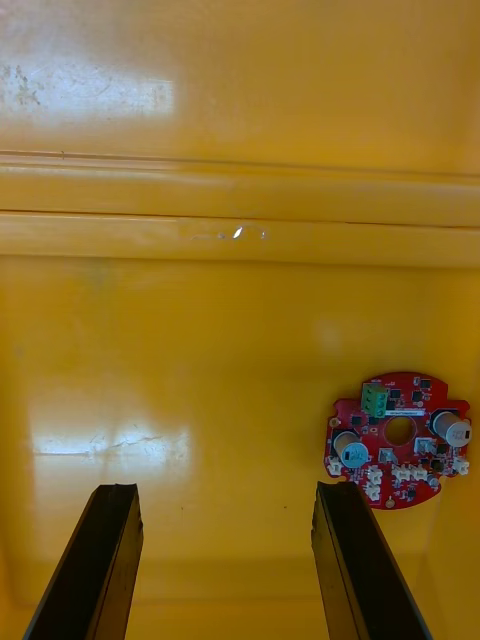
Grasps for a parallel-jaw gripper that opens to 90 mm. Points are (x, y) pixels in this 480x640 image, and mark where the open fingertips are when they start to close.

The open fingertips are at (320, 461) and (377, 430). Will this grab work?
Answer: Yes

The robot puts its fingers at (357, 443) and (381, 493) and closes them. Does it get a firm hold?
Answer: No

